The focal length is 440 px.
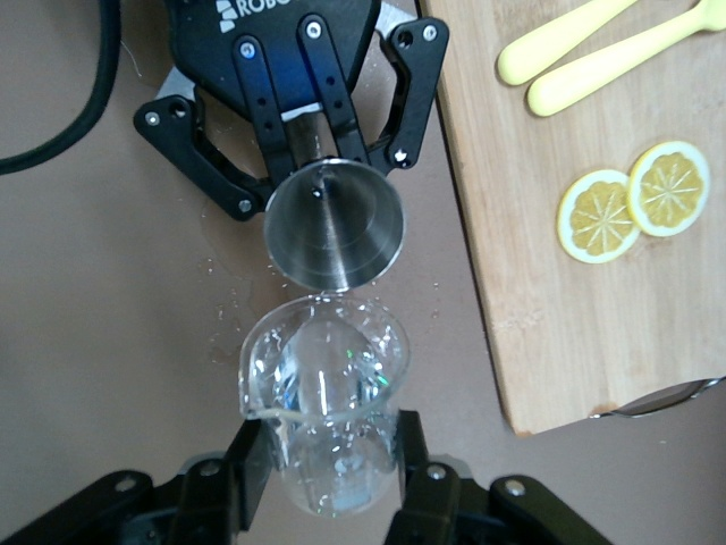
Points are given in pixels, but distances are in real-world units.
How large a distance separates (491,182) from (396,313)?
106 millimetres

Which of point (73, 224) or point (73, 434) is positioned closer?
point (73, 224)

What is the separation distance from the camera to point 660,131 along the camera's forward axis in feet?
0.87

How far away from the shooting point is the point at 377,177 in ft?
0.45

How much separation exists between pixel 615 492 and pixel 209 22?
43.2 cm

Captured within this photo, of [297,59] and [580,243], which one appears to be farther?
[580,243]

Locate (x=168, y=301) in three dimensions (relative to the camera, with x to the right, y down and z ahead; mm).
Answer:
(-129, 18, 285)

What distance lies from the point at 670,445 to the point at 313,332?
0.35m

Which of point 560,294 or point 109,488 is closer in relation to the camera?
point 109,488

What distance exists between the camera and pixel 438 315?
11.99 inches

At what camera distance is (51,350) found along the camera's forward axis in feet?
0.94

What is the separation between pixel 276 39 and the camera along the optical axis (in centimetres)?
15.2

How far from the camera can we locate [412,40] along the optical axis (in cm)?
16.0

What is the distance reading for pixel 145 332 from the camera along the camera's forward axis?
0.947 feet

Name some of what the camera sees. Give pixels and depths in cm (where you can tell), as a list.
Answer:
- jigger [335, 239]: 15.6 cm
- clear glass [327, 410]

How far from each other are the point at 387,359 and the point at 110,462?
0.27 metres

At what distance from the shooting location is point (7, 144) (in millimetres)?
251

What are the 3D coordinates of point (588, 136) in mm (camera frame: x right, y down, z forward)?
(133, -83, 262)
